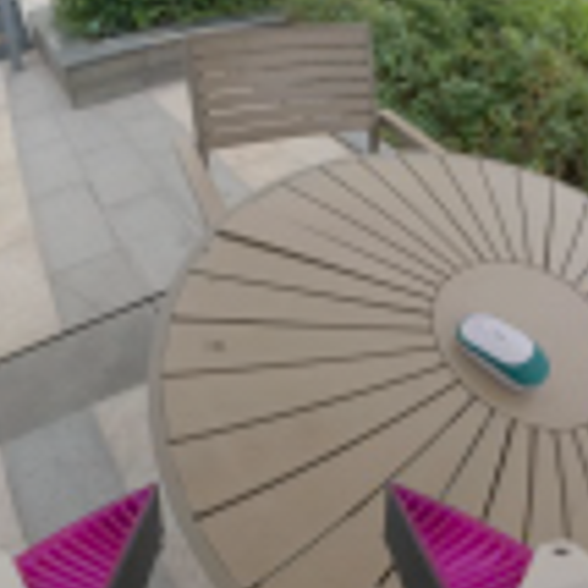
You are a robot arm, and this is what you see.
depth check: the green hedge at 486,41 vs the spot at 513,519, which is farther I think the green hedge at 486,41.
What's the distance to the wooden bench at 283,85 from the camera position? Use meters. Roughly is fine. The wooden bench at 283,85 sits about 1.1 metres away.
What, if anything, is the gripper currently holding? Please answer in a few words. Nothing at all
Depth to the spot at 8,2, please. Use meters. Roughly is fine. Approximately 2.9 metres.
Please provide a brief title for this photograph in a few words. Round slatted table on a patio
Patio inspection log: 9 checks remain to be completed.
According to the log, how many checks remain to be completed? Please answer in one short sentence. There are 9 checks remaining.
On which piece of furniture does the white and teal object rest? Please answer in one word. Table
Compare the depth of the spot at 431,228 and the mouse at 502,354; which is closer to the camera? The mouse at 502,354 is closer.
